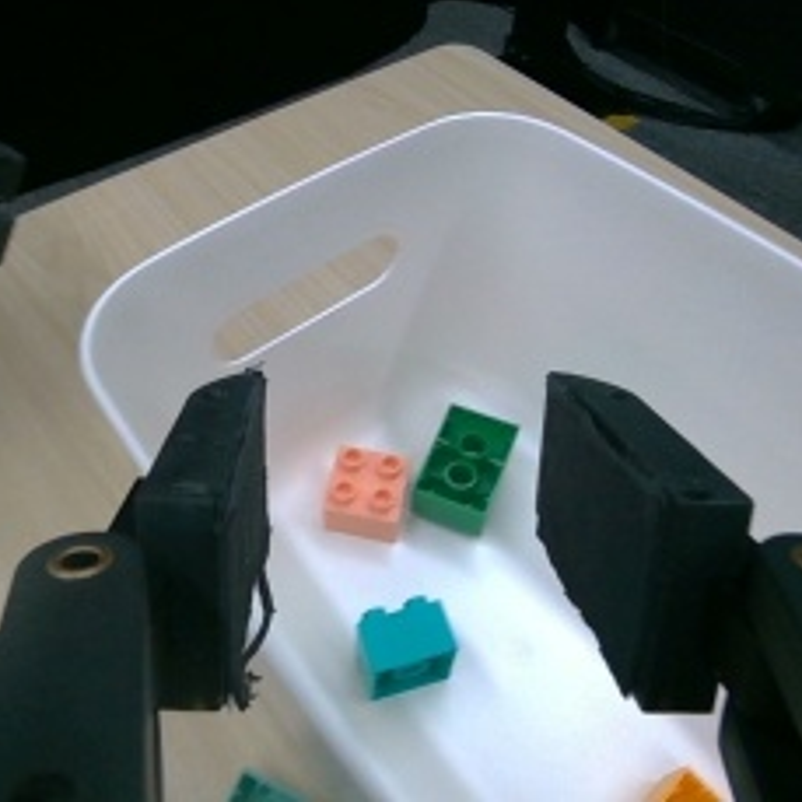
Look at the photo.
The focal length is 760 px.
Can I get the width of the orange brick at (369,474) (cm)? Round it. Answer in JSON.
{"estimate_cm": 3}

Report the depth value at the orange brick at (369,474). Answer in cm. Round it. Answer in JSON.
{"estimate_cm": 32}

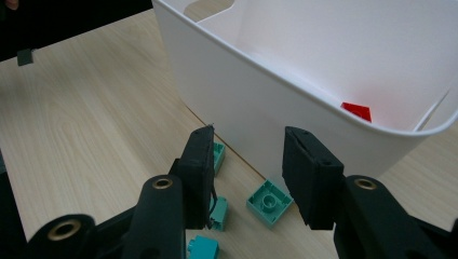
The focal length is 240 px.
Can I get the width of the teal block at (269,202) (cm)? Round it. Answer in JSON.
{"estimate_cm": 3}

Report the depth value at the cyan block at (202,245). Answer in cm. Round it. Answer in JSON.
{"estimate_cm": 19}

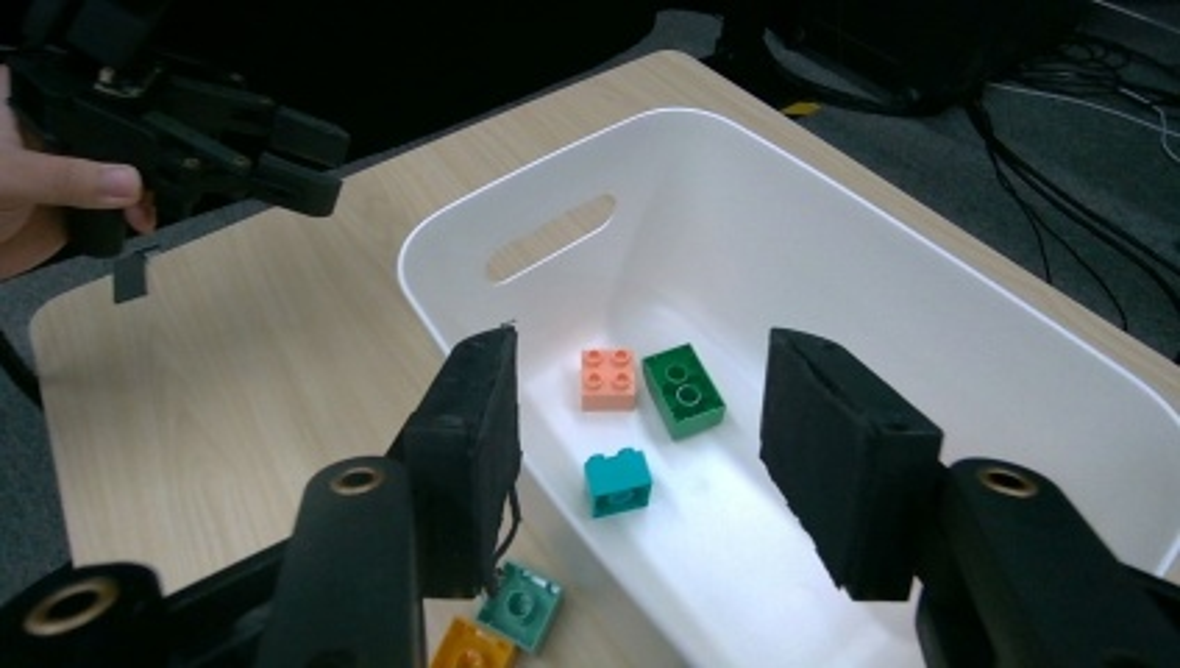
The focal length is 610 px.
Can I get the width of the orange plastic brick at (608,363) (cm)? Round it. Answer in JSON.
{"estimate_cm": 3}

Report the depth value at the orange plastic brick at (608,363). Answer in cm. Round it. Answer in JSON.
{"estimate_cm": 36}

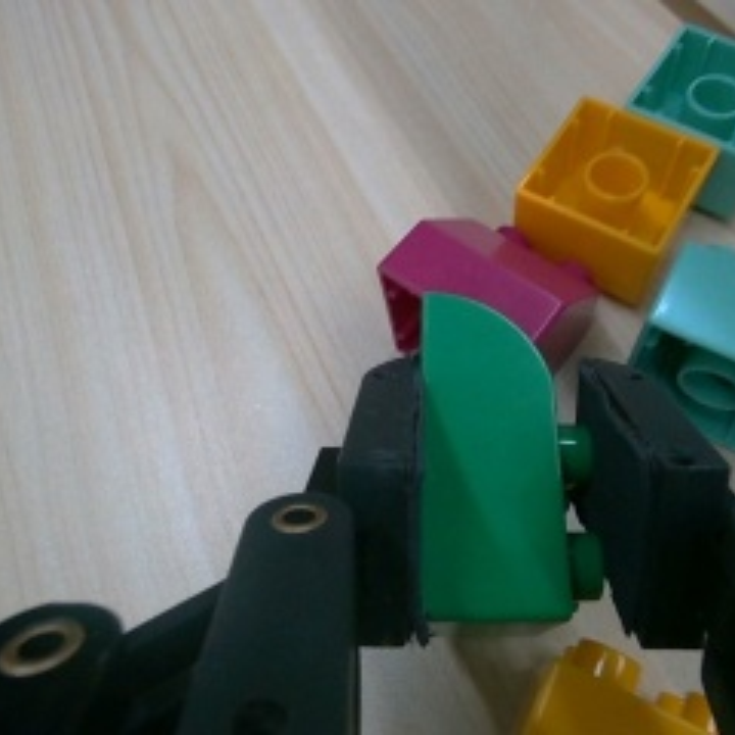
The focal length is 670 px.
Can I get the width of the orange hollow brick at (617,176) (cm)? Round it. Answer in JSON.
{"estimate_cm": 3}

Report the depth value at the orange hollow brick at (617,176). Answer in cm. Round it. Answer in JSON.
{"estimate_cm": 14}

